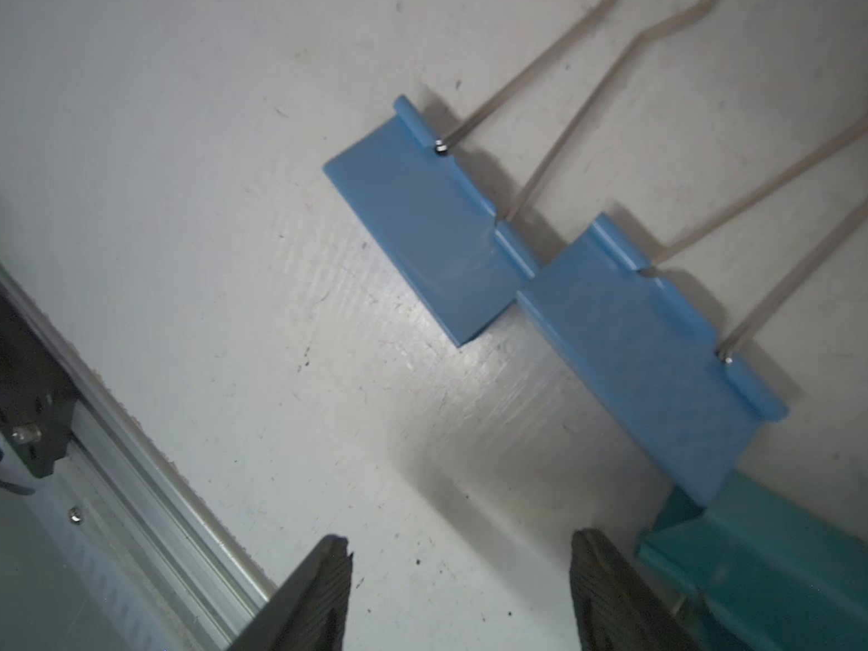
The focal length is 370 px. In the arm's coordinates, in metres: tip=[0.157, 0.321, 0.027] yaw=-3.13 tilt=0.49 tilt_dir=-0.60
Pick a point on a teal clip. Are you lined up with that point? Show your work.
Teal clip: at (776, 561)
Going straight down, the gripper lands at: (461, 511)
Gap right in the picture ≈ 0.062 m
Gap up in the picture ≈ 0.018 m, after correcting for the viewing angle (in raw pixels, the point is below the landing spot)
Picture right, in the arm's axes = (cos(yaw), sin(yaw)) = (cos(-3.13), sin(-3.13)) = (-1.000, -0.012)
Picture up, in the arm's axes = (-sin(yaw), cos(yaw)) = (0.012, -1.000)
Move = gap right · picture right + gap up · picture up = 0.062 · (-1.000, -0.012) + 0.018 · (0.012, -1.000) = (-0.062, -0.019) m
Goal = tip + move = (0.157, 0.321) + (-0.062, -0.019) = (0.095, 0.302) m
Length of the move = √((-0.062)² + (-0.019)²) = 0.065 m
Lined up (within 0.02 m)? 0.065 ≥ 0.02, so no
